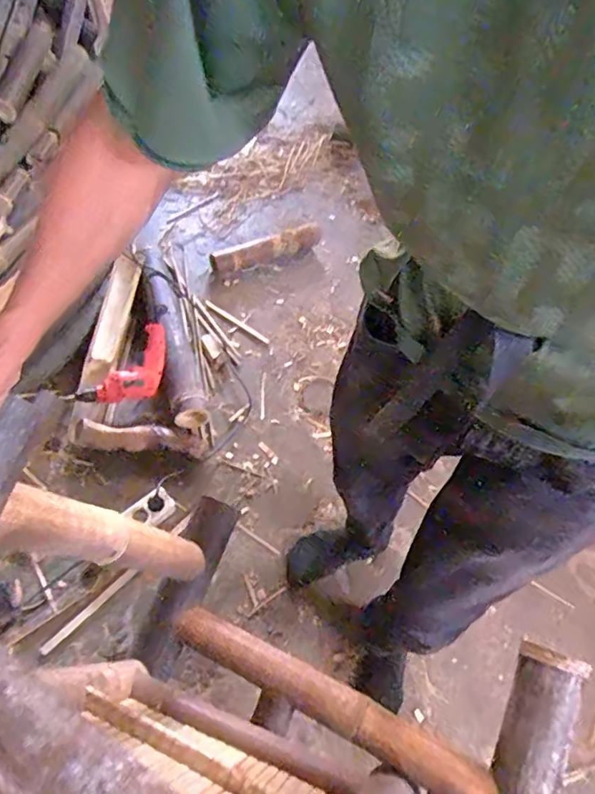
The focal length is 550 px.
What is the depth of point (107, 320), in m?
1.37
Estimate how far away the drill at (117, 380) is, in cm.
132.6
